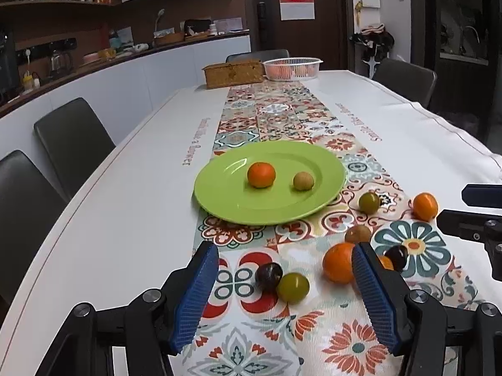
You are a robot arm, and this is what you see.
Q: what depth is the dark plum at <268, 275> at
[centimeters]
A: 22 cm
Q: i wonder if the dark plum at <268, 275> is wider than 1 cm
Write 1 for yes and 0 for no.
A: 1
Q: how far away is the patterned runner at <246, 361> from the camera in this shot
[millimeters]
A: 172 mm
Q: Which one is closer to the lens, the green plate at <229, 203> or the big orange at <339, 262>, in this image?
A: The big orange
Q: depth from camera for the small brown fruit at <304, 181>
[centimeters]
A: 35 cm
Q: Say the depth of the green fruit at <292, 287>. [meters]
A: 0.21 m
